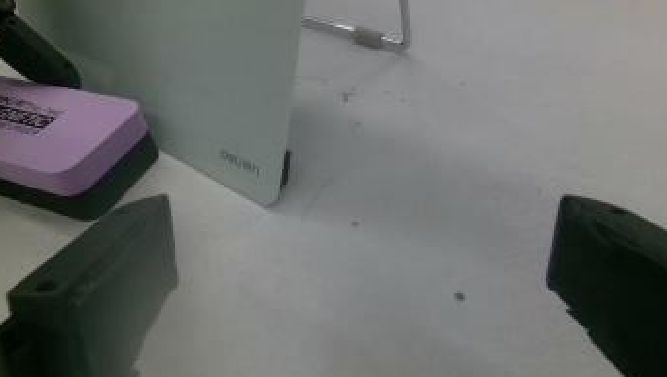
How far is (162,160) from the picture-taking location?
19.6 centimetres

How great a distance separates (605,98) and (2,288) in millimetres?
281

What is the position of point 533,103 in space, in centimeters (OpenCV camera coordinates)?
(10.3, -4.4, 21.9)

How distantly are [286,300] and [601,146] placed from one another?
15.7 cm

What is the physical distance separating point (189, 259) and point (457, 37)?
21.7 centimetres

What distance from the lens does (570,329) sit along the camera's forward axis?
0.131m

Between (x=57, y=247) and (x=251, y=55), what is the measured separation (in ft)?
0.346

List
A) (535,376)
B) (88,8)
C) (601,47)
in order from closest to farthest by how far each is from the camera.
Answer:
(535,376), (88,8), (601,47)

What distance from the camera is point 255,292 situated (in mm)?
144

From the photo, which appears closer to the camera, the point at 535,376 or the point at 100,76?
the point at 535,376

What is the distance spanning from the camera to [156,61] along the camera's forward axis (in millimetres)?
183

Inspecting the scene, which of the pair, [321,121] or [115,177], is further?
[321,121]

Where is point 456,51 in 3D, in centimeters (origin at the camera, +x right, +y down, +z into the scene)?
(7.5, -8.4, 25.9)

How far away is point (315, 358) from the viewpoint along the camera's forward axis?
0.127 m

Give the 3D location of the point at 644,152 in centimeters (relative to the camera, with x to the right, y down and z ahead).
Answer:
(13.9, -1.6, 19.0)

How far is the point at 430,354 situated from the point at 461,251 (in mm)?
42

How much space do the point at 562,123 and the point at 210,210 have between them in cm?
17.0

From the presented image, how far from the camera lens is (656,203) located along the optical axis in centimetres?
16.9

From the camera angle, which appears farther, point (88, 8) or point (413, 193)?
point (88, 8)

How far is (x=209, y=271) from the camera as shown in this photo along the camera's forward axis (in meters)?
0.151

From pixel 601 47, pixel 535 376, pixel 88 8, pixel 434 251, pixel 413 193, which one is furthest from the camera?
pixel 601 47

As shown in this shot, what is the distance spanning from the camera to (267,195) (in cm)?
16.9

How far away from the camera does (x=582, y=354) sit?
0.412ft
